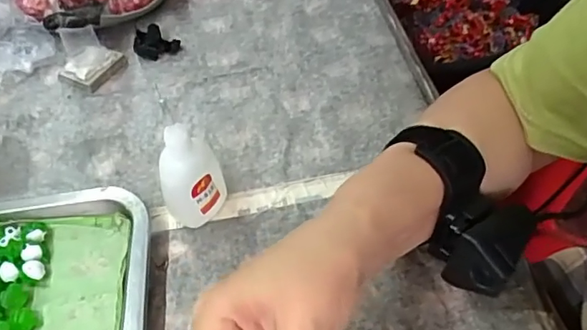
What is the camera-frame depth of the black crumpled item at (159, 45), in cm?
50.0
